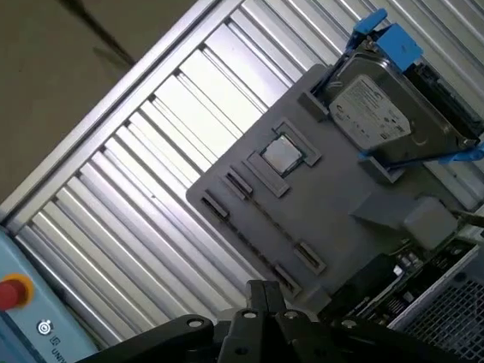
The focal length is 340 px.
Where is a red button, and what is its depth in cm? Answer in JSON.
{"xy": [8, 294], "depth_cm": 33.2}
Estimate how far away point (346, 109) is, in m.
0.308
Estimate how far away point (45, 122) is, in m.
1.102
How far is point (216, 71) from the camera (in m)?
0.368
